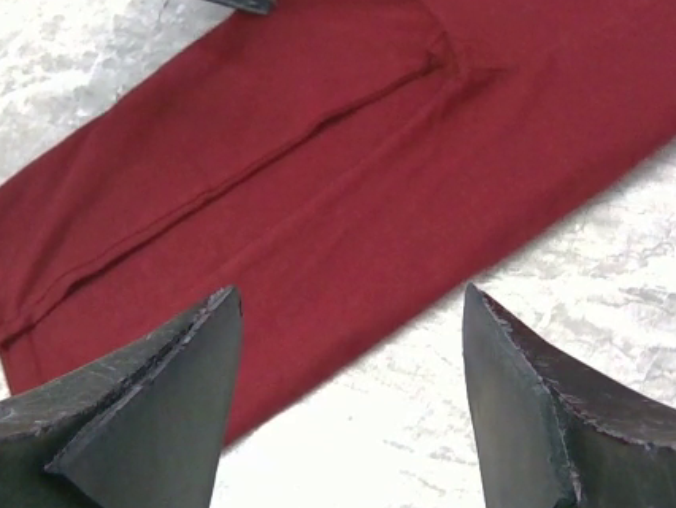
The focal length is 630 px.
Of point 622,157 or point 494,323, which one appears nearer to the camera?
point 494,323

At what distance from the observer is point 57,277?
1.426 feet

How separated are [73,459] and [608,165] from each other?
0.298m

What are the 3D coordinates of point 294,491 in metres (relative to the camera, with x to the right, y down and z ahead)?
(-0.023, 0.128, 0.343)

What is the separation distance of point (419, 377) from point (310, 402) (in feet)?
0.210

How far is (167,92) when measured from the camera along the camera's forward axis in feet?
1.422

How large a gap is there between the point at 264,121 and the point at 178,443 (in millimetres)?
314

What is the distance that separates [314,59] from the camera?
0.390 metres

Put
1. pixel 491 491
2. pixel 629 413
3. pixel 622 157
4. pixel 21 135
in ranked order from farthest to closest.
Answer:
1. pixel 21 135
2. pixel 622 157
3. pixel 491 491
4. pixel 629 413

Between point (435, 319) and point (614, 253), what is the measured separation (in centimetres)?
9.8

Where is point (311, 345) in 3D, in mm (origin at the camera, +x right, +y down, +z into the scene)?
(-14, 50, 351)

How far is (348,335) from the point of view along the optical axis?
0.344m

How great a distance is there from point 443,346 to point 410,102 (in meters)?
0.141

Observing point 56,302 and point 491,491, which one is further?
point 56,302

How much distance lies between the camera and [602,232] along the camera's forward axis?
310 mm

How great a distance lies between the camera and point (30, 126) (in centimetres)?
48.5

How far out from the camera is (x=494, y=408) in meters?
0.109

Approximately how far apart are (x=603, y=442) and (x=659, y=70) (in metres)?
0.305

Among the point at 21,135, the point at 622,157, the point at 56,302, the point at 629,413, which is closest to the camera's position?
the point at 629,413

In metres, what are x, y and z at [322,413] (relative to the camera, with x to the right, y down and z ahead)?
(-0.008, 0.087, 0.346)

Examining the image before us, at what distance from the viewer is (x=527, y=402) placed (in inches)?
3.37

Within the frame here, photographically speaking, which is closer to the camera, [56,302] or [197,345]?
[197,345]

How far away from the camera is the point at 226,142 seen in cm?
40.5
